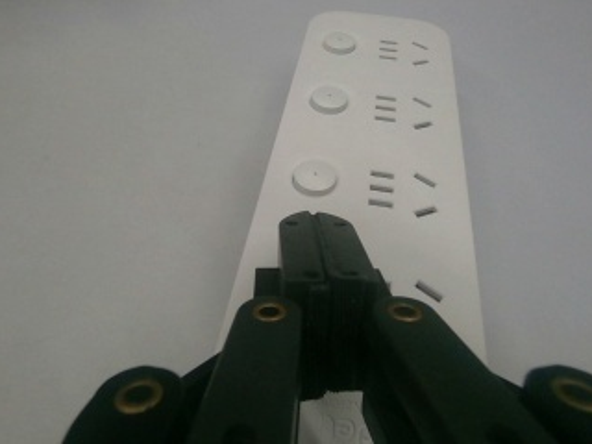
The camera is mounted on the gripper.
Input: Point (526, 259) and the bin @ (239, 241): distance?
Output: No bin in this image
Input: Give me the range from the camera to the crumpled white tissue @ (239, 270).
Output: No crumpled white tissue visible
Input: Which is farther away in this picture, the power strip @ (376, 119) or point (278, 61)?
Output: Point (278, 61)
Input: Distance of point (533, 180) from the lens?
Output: 18.7 cm
